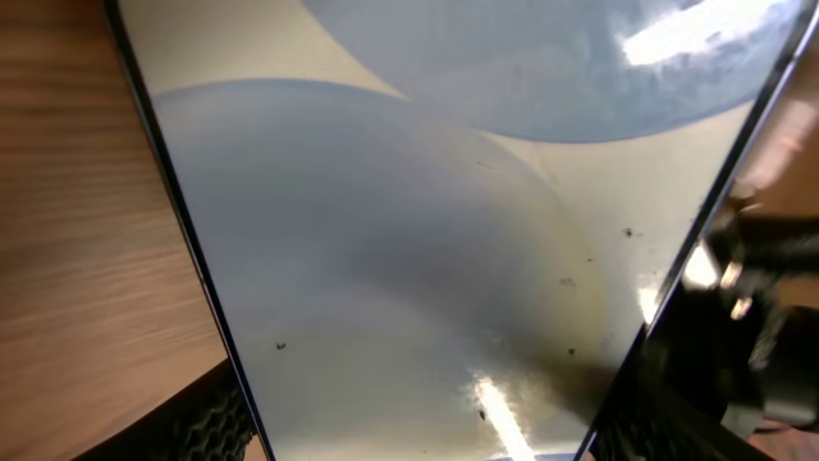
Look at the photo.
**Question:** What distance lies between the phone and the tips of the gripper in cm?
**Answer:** 4.9 centimetres.

